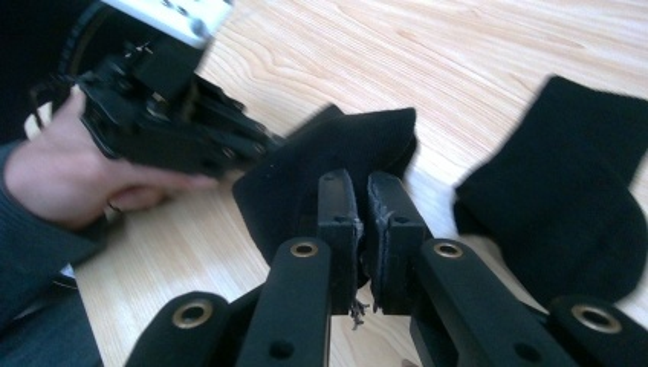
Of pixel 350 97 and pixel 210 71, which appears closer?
pixel 350 97

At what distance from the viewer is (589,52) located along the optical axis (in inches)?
10.24

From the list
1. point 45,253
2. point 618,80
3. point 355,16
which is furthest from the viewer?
point 355,16

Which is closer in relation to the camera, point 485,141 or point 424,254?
point 424,254

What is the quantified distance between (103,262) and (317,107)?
0.208 metres

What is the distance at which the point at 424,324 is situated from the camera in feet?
0.237

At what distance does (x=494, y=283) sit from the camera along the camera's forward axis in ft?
0.199

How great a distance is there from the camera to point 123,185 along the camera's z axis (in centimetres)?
20.3

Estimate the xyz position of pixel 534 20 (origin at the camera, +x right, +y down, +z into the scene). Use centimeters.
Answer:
(18.9, -14.7, 29.4)

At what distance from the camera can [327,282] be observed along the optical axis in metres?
0.062

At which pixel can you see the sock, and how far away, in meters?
(564, 190), 0.196 meters

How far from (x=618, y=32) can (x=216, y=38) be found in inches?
15.32

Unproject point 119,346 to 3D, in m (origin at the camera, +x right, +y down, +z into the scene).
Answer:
(-0.128, 0.103, 0.208)

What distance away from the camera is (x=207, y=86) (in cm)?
21.7

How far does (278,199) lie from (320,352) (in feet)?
0.347

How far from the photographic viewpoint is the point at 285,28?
37.3cm

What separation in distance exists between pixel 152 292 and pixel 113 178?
0.084m

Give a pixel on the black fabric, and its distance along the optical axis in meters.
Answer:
(336, 150), 0.155 meters

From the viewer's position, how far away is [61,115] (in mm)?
190
